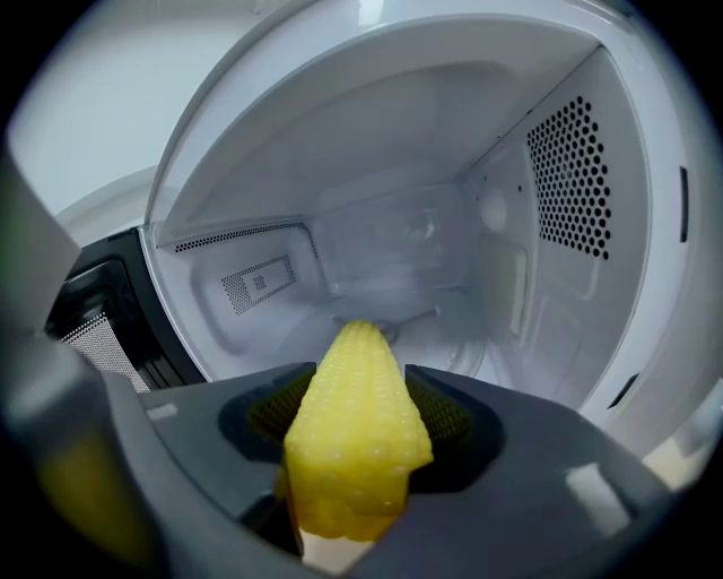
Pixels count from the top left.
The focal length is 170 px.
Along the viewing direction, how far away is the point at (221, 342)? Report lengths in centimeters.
15.8 centimeters
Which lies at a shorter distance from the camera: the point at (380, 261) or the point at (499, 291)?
the point at (499, 291)
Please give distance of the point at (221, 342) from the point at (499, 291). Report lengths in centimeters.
29.5 centimeters
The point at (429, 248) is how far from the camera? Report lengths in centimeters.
28.8 centimeters
